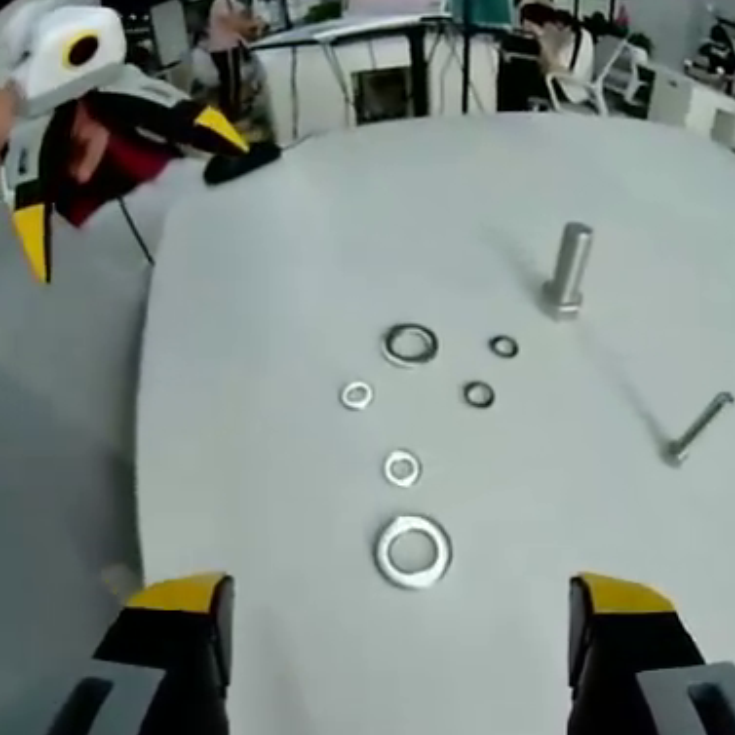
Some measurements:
Planning a pinch grasp on the small washer near <408, 523>: how wide is it? Roughly is fine. Reply in plain English. 0.03 metres wide.
Find the real distance, not the image one, between the small washer near <408, 523> and the silver metal washer near <355, 396>. Roughly is fine. Reply in plain English. approx 0.08 metres
What depth would a depth sensor at the camera report for the small washer near <408, 523>? Roughly is fine. Reply in plain English. Its depth is about 0.19 metres.
